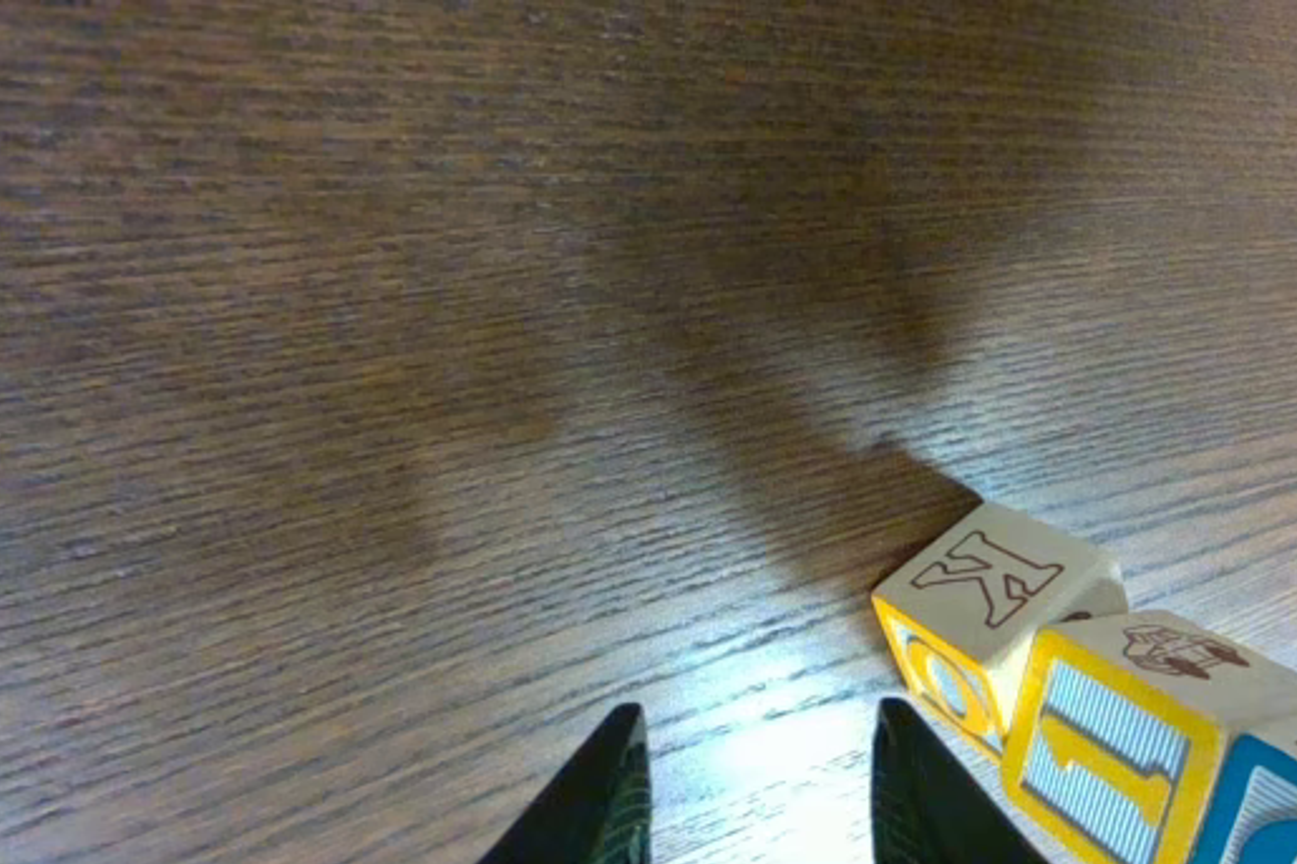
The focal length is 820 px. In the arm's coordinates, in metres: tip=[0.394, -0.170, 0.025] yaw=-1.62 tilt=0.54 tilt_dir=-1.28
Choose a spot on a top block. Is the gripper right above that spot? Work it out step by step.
Top block: at (1008, 578)
Spot straight below the gripper: (645, 615)
Error right in the picture ≈ 0.059 m
Error up in the picture ≈ 0.000 m
Picture right, in the arm's axes = (cos(yaw), sin(yaw)) = (cos(-1.62), sin(-1.62)) = (-0.049, -0.999)
Picture up, in the arm's axes = (-sin(yaw), cos(yaw)) = (0.999, -0.049)
Move = error right · picture right + error up · picture up = 0.059 · (-0.049, -0.999) + 0.000 · (0.999, -0.049) = (-0.003, -0.059) m
Target = tip + move = (0.394, -0.170) + (-0.003, -0.059) = (0.391, -0.229) m
Length of the move = √((-0.003)² + (-0.059)²) = 0.059 m
Lined up (within 0.02 m)? 0.059 ≥ 0.02, so no
